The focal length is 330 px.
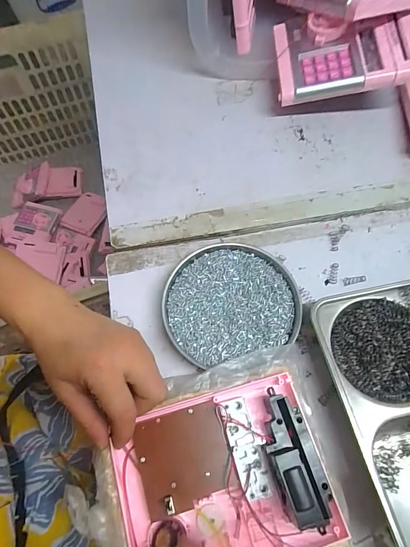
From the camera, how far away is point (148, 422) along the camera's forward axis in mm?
265

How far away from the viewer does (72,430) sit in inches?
13.41

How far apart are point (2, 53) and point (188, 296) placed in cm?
105.1

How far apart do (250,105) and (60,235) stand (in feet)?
2.676

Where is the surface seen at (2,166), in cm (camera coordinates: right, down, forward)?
(-75.6, -38.8, 123.6)

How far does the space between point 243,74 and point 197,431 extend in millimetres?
463

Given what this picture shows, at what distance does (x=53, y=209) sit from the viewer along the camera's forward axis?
1.113m

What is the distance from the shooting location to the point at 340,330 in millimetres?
305

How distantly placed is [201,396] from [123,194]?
25.6cm

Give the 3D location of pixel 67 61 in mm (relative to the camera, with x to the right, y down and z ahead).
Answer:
(-411, -619, 1021)

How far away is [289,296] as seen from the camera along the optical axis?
33.6 cm

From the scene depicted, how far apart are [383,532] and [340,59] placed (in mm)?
503

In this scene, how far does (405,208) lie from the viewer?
400 millimetres

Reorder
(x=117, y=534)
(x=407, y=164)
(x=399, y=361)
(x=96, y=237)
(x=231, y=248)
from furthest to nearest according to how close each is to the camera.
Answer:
1. (x=96, y=237)
2. (x=407, y=164)
3. (x=231, y=248)
4. (x=399, y=361)
5. (x=117, y=534)

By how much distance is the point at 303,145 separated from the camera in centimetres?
43.6

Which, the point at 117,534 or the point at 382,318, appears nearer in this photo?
the point at 117,534

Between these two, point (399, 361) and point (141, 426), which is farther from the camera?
point (399, 361)

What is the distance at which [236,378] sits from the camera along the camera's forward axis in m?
0.285

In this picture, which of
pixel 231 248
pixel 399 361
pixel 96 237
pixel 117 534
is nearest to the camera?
pixel 117 534

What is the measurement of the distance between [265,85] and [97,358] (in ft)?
1.430

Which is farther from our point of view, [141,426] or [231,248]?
[231,248]

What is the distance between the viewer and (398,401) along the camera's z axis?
0.909 feet

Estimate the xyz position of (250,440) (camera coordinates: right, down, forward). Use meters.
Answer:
(0.037, 0.141, 0.259)
